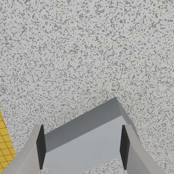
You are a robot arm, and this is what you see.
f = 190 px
alignment move for the block at (x=87, y=139)? Report lengths in centimeters.
0.5 to the right and 3.4 down
Along the approach vector, what's the offset from the TCP to the block at (x=87, y=139)? Report lengths in centimeters. Digits only.
3.8
